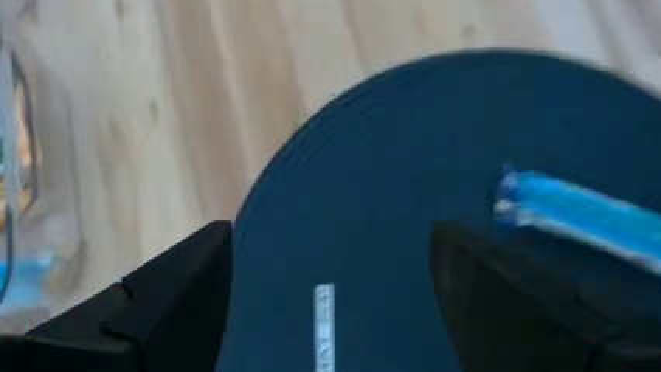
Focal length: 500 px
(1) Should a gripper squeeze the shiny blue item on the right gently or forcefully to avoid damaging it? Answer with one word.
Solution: Gently
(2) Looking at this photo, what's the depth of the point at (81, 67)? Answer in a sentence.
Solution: The scene depth at the point at (81, 67) is 12.1 inches.
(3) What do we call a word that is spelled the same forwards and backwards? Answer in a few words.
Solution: A palindrome
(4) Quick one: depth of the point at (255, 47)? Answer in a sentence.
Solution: In this image, the depth of the point at (255, 47) is roughly 12.8 inches.
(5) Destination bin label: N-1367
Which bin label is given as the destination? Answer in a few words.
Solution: N-1367
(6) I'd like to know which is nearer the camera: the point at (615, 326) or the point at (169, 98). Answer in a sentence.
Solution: Of the point at (169, 98) and the point at (615, 326), the one nearer the lens is the point at (615, 326).
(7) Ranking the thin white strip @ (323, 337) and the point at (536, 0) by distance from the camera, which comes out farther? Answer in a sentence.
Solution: Of the pair the thin white strip @ (323, 337) and the point at (536, 0), the one farther out is the point at (536, 0).
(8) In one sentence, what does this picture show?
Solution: Two black gripper fingers reach over a round dark blue surface holding a shiny blue item and a thin white strip, with pale wood and part of a clear container to the left.
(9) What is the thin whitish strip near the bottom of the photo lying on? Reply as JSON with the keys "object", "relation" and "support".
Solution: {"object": "thin whitish strip", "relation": "on", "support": "round dark blue surface"}
